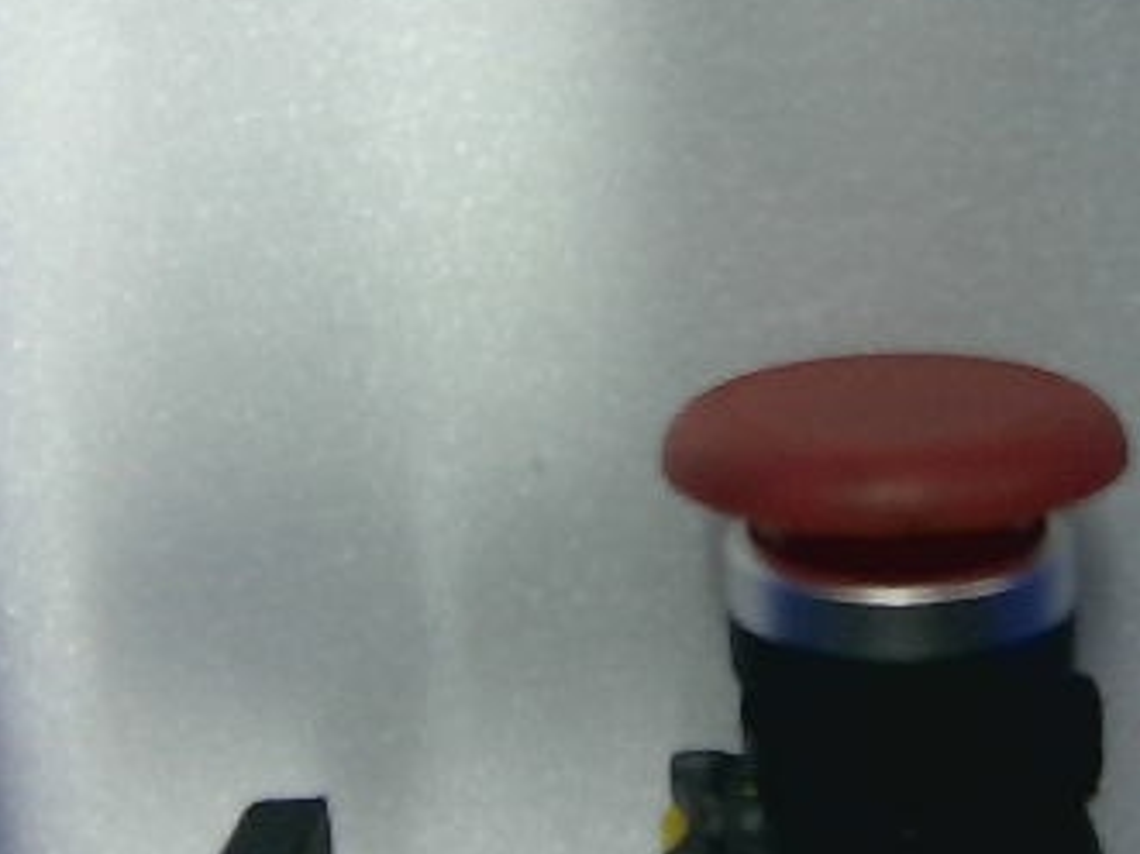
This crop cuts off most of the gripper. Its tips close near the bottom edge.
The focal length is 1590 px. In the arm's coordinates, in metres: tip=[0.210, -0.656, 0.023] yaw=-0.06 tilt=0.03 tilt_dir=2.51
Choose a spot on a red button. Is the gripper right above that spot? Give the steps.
Red button: pixel (859, 442)
Where the gripper would land: (835, 828)
Offset right in the picture ≈ 0.001 m
Offset up in the picture ≈ 0.042 m
Picture right, in the arm's axes = (cos(yaw), sin(yaw)) = (cos(-0.06), sin(-0.06)) = (0.998, -0.060)
Picture up, in the arm's axes = (-sin(yaw), cos(yaw)) = (0.060, 0.998)
Move = offset right × picture right + offset up × picture up = 0.001 × (0.998, -0.060) + 0.042 × (0.060, 0.998) = (0.004, 0.042) m
Goal = tip + move = (0.210, -0.656) + (0.004, 0.042) = (0.214, -0.614) m
Distance to move = √(0.004² + 0.042²) = 0.042 m
Lined up (within 0.02 m)? 0.042 ≥ 0.02, so no
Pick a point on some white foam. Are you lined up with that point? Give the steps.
White foam: pixel (394, 111)
Where the gripper would land: (835, 828)
Offset right in the picture ≈ -0.046 m
Offset up in the picture ≈ 0.072 m
Picture right, in the arm's axes = (cos(yaw), sin(yaw)) = (cos(-0.06), sin(-0.06)) = (0.998, -0.060)
Picture up, in the arm's axes = (-sin(yaw), cos(yaw)) = (0.060, 0.998)
Move = offset right × picture right + offset up × picture up = -0.046 × (0.998, -0.060) + 0.072 × (0.060, 0.998) = (-0.042, 0.075) m
Goal = tip + move = (0.210, -0.656) + (-0.042, 0.075) = (0.168, -0.581) m
Distance to move = √((-0.042)² + 0.075²) = 0.086 m
Lined up (within 0.02 m)? 0.086 ≥ 0.02, so no
